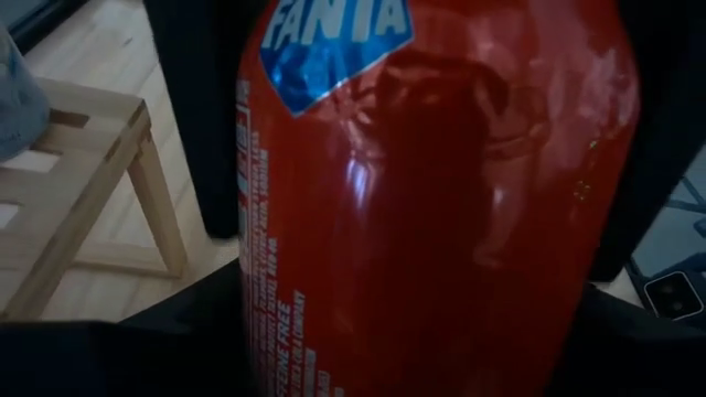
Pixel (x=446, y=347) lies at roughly 5.8 cm from the camera.
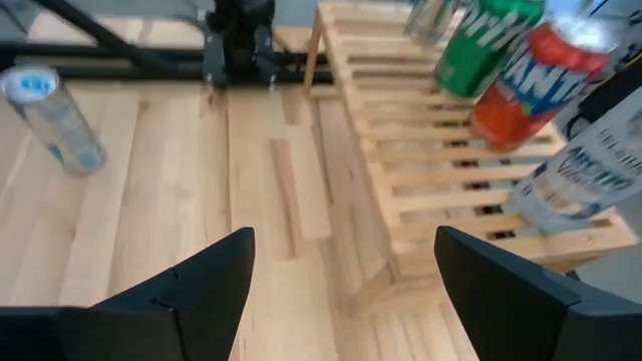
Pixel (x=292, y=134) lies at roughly 53.1 cm from the camera.
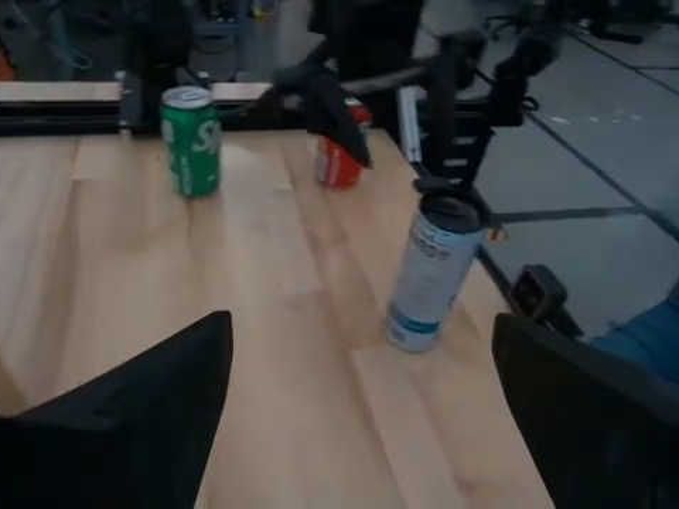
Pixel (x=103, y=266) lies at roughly 47.7 cm from the camera.
